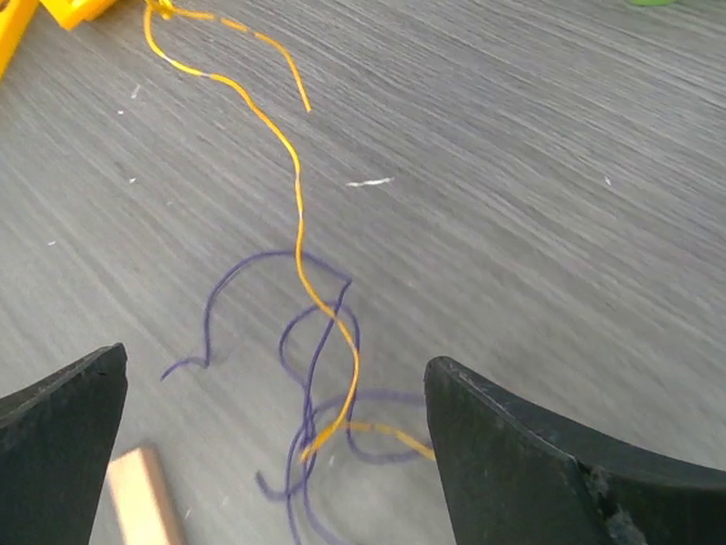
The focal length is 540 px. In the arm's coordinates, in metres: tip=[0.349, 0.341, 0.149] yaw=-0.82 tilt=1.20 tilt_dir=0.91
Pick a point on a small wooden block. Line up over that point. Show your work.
Small wooden block: at (153, 538)
Going straight down, the gripper lands at: (374, 407)
Offset right in the image ~ -0.117 m
Offset up in the image ~ -0.065 m
Image right, in the arm's axes = (cos(yaw), sin(yaw)) = (cos(-0.82), sin(-0.82)) = (0.682, -0.731)
Image up, in the arm's axes = (-sin(yaw), cos(yaw)) = (0.731, 0.682)
Move = offset right * image right + offset up * image up = -0.117 * (0.682, -0.731) + (-0.065) * (0.731, 0.682) = (-0.127, 0.041) m
New position = tip + move = (0.349, 0.341) + (-0.127, 0.041) = (0.222, 0.382) m
Length of the move = sqrt((-0.127)**2 + 0.041**2) = 0.133 m
Lined up before the move (within 0.02 m)? 0.133 >= 0.02, so no
